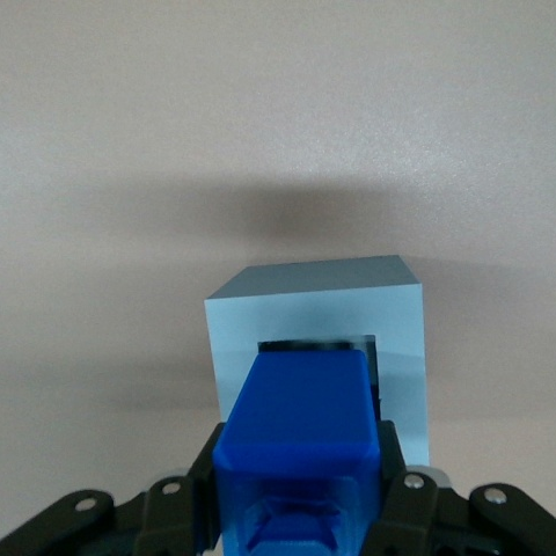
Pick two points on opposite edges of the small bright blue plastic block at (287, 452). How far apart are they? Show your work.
Physical size ≈ 4.5 cm
Endpoints: (213, 452), (379, 452)
Size in pixels = 379 − 213 = 166 px
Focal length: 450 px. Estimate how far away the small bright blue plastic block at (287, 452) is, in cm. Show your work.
Depth = focal length × physical size ÷ size in pixels = 450 × 4.5 ÷ 166 = 12.2 cm
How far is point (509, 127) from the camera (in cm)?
24.2
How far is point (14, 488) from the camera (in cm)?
29.0
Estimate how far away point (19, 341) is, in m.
0.27
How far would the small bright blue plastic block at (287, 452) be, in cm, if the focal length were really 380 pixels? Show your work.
Depth = focal length × physical size ÷ size in pixels = 380 × 4.5 ÷ 166 = 10.3 cm
